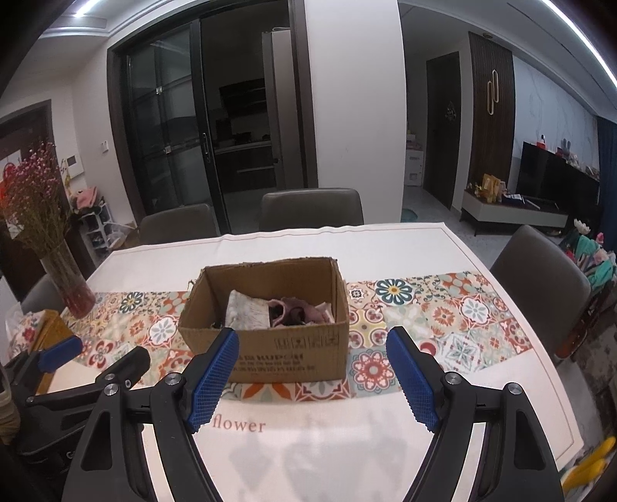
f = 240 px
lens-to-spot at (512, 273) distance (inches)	21.4
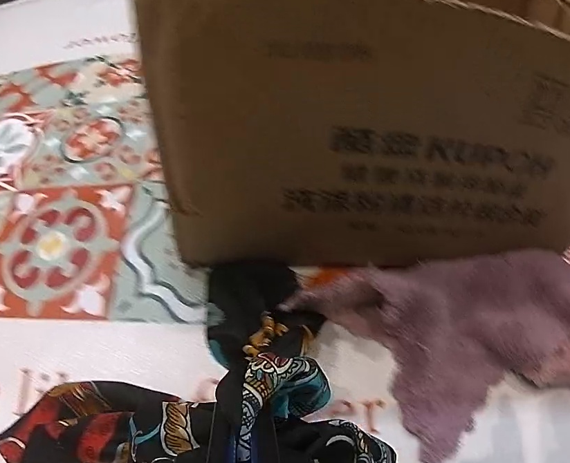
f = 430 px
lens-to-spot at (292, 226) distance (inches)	7.9
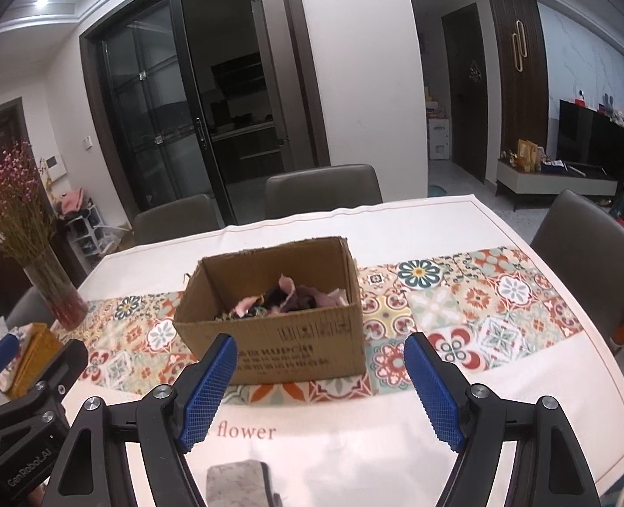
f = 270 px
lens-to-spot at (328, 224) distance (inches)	29.9
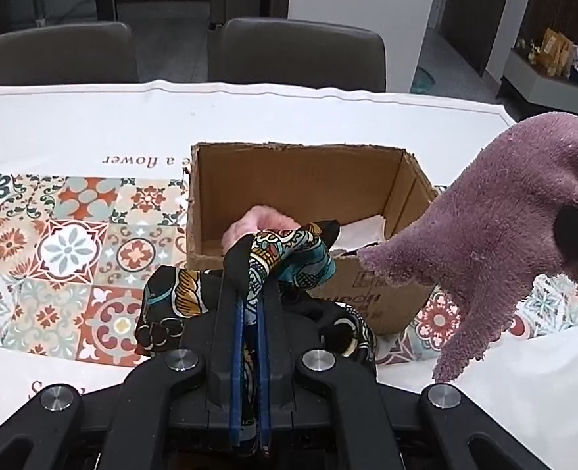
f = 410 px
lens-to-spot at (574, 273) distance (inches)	5.6
